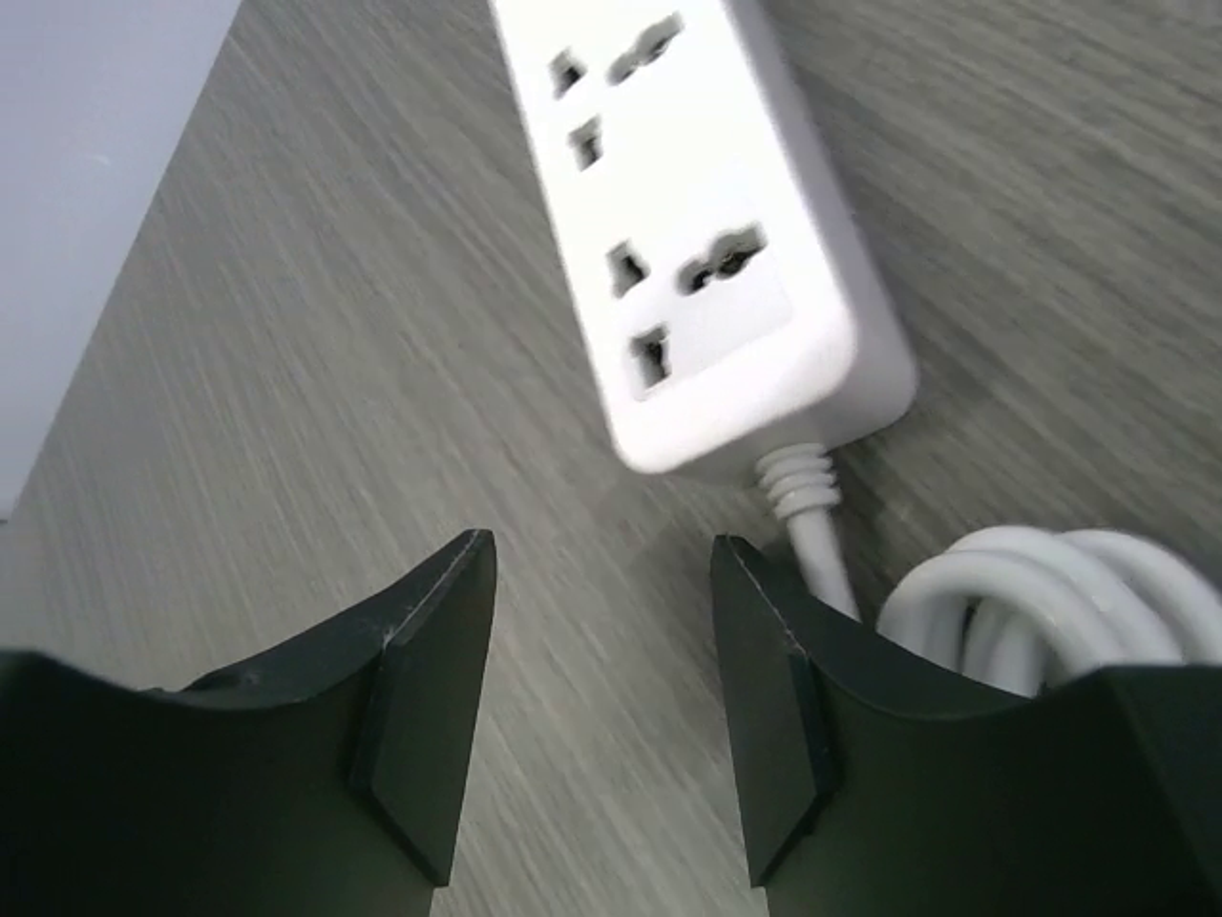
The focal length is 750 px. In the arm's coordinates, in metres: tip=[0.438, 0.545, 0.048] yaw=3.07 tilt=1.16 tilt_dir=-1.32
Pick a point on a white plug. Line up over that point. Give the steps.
White plug: pixel (739, 329)
Going straight down, the gripper lands at: (645, 551)
Error right in the picture ≈ 0.038 m
Error up in the picture ≈ 0.034 m
Picture right, in the arm's axes = (cos(yaw), sin(yaw)) = (cos(3.07), sin(3.07)) = (-0.997, 0.072)
Picture up, in the arm's axes = (-sin(yaw), cos(yaw)) = (-0.072, -0.997)
Move = error right × picture right + error up × picture up = 0.038 × (-0.997, 0.072) + 0.034 × (-0.072, -0.997) = (-0.040, -0.031) m
Goal = tip + move = (0.438, 0.545) + (-0.040, -0.031) = (0.398, 0.514) m
Distance to move = √((-0.040)² + (-0.031)²) = 0.051 m
Lined up already (within 0.02 m)? 0.051 ≥ 0.02, so no
